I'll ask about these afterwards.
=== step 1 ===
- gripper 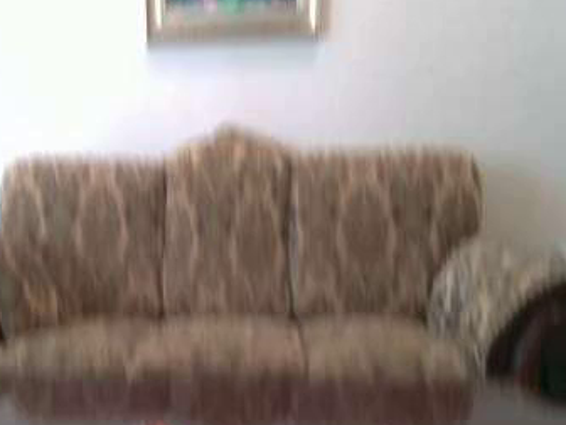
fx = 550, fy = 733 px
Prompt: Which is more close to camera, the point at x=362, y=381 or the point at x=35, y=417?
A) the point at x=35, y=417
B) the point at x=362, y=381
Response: A

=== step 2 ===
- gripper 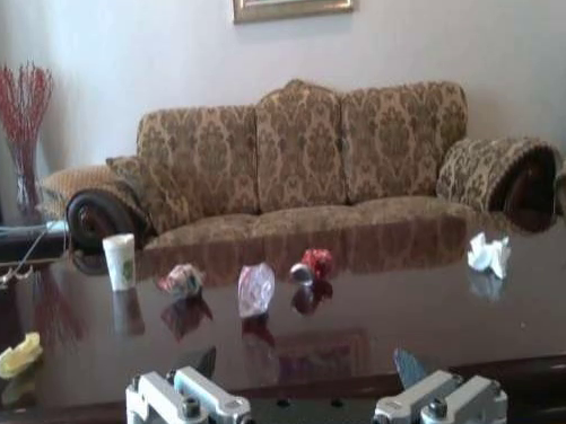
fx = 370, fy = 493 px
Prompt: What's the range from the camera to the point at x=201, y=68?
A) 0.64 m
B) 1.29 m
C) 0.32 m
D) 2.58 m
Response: D

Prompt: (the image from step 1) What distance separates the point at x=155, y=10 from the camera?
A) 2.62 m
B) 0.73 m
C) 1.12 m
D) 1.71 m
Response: A

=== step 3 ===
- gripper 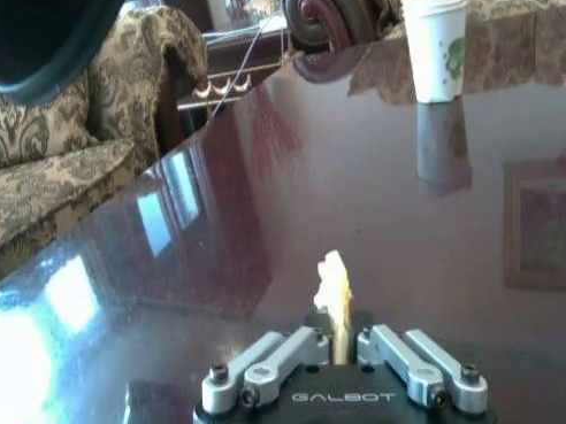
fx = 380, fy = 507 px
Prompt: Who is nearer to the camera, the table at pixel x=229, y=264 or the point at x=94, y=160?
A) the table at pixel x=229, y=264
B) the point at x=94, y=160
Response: A

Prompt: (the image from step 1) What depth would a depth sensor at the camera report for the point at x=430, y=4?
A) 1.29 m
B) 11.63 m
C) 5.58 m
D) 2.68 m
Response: D

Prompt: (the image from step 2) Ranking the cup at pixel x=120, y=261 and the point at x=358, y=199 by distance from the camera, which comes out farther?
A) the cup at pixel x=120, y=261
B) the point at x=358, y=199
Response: B

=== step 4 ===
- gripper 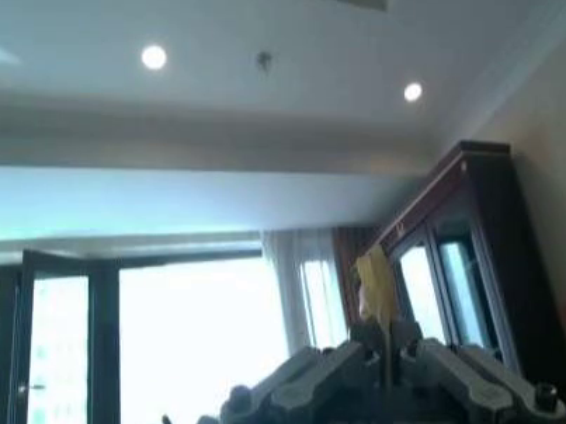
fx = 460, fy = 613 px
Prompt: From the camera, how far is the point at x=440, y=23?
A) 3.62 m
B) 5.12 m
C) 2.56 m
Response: C

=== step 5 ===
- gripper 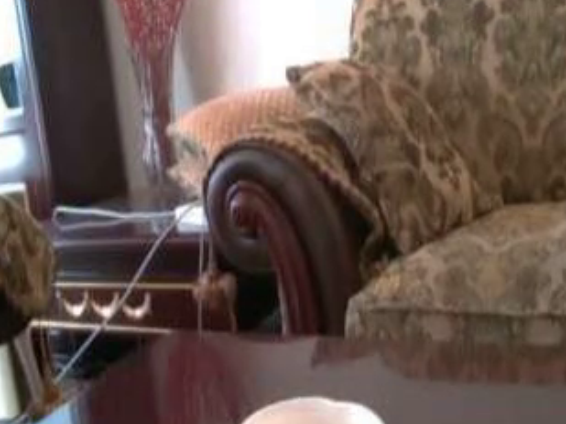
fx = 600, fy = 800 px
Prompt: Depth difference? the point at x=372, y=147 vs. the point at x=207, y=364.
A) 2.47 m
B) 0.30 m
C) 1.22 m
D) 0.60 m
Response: D

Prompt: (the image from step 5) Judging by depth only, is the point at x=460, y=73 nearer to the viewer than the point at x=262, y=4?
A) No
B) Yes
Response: B

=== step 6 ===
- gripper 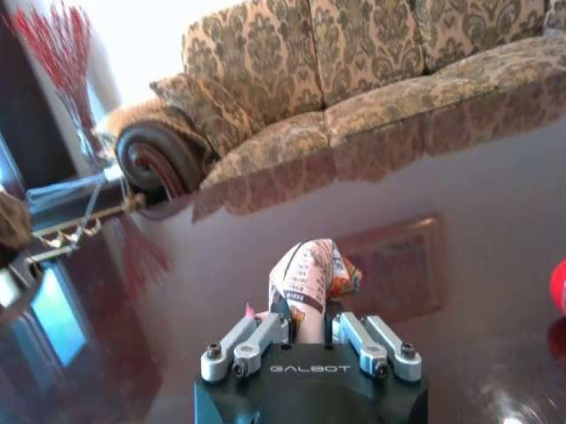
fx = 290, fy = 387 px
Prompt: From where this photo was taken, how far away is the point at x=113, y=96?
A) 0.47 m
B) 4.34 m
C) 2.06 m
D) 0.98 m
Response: C

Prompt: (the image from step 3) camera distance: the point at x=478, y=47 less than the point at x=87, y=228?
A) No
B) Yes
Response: A

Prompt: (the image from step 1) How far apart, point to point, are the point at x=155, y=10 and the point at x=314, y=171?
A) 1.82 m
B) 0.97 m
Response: B

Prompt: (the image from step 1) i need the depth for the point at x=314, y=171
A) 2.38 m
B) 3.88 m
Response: A

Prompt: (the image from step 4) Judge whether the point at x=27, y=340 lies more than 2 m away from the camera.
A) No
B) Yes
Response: B

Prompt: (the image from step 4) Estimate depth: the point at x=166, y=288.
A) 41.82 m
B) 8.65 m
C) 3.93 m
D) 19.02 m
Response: C

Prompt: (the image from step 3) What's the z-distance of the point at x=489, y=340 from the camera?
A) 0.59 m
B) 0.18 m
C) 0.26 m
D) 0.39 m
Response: B

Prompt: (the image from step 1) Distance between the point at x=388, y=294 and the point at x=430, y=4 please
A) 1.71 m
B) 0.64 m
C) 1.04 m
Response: C

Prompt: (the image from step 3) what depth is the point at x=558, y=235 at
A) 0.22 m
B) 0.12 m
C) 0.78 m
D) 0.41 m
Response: A

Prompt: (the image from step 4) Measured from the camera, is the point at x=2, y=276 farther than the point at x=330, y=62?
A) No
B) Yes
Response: B

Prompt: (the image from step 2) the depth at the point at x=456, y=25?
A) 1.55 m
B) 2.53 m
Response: B

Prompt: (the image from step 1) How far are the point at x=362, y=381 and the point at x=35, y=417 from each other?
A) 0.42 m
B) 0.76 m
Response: B

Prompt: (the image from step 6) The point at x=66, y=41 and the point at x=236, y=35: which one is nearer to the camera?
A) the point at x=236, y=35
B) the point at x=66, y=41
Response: A

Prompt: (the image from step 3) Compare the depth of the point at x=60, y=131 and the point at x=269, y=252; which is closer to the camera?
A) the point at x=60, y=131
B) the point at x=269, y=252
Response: B

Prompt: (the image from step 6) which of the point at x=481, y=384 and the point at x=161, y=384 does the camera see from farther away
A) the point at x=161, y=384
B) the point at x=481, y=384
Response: A

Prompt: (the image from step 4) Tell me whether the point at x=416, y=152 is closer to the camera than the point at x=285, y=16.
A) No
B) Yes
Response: A

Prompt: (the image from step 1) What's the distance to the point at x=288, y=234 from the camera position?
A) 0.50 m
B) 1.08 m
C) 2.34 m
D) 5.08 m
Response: C

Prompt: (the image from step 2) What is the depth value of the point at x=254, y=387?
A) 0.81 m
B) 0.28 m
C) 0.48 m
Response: C

